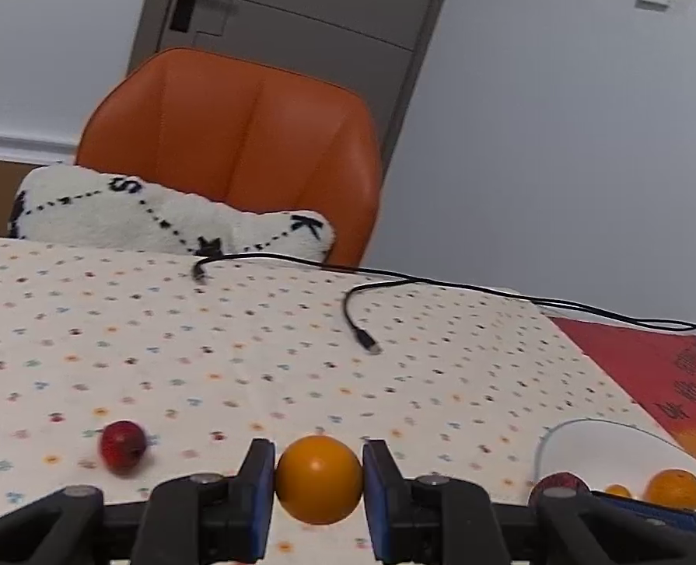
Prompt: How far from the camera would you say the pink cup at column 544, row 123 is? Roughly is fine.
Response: This photo doesn't show any pink cup.

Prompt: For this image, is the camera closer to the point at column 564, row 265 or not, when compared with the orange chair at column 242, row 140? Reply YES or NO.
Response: NO

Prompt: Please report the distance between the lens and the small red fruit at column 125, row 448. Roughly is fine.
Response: 246 millimetres

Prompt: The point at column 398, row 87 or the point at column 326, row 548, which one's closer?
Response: the point at column 326, row 548

